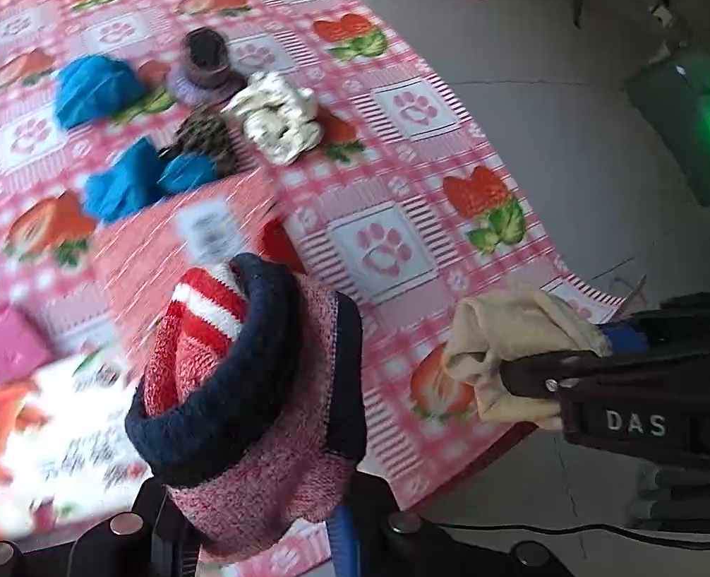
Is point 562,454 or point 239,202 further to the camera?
point 562,454

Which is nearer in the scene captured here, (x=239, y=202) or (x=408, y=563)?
(x=408, y=563)

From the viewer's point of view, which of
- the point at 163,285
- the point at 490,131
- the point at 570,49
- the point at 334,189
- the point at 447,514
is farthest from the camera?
the point at 570,49

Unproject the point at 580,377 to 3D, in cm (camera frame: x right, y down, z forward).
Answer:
(7.3, 2.6, 12.3)

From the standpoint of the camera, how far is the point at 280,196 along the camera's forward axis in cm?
34.4

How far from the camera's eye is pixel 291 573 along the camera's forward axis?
215mm

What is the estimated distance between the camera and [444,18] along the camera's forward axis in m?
1.492

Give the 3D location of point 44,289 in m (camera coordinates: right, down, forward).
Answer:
(-0.233, -0.005, 0.269)

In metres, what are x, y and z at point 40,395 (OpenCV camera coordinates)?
(-0.173, 0.058, 0.189)

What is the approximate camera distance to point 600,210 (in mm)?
1287

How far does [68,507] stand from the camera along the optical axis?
17.1 centimetres

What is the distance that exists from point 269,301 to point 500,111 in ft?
4.823

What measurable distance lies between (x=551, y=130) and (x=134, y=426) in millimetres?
1618

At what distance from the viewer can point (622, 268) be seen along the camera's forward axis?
4.003 feet

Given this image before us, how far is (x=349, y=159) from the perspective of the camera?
0.374 meters

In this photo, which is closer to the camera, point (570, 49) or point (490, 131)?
point (490, 131)

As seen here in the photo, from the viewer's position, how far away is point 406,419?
295mm

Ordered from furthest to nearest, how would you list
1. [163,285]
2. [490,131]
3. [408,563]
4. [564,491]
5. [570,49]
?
[570,49], [490,131], [564,491], [163,285], [408,563]

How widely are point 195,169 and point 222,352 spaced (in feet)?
0.702

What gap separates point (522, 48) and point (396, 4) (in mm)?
564

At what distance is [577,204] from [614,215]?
0.187 metres

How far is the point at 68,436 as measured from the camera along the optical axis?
0.185 m

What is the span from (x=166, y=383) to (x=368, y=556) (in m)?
0.051
